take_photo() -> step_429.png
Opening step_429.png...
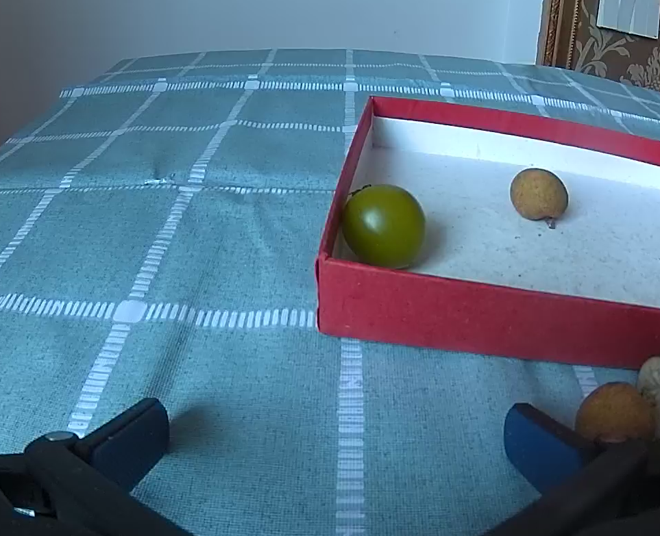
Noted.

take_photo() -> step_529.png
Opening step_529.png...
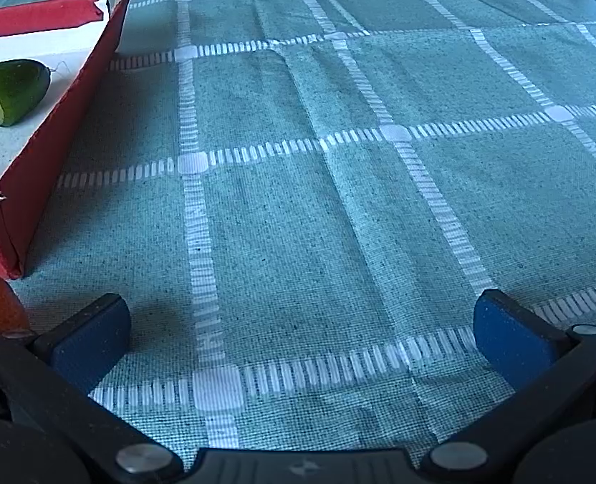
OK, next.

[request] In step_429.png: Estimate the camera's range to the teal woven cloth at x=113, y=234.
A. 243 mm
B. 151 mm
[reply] A. 243 mm
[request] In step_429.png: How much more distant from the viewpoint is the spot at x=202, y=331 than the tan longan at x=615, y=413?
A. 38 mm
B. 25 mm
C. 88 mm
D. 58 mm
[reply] D. 58 mm
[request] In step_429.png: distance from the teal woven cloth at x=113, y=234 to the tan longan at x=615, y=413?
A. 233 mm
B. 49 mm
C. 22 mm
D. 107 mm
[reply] A. 233 mm
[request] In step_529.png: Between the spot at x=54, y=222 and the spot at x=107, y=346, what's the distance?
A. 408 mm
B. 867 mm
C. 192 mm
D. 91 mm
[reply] D. 91 mm
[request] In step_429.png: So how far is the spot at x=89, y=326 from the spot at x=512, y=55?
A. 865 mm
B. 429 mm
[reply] A. 865 mm
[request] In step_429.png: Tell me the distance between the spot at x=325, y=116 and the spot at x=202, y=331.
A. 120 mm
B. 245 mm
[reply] B. 245 mm
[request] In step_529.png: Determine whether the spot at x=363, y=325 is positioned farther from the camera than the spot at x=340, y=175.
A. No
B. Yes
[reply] A. No
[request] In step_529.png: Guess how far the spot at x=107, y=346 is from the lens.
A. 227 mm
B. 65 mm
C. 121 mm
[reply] C. 121 mm
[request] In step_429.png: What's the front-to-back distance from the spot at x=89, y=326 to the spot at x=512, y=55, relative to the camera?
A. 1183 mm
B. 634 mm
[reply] B. 634 mm
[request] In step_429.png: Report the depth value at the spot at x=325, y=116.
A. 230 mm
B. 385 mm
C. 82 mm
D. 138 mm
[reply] B. 385 mm
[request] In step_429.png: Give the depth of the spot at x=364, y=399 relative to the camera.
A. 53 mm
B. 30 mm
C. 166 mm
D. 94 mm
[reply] C. 166 mm
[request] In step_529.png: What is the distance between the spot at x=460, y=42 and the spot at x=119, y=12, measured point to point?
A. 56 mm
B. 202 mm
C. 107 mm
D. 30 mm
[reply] B. 202 mm
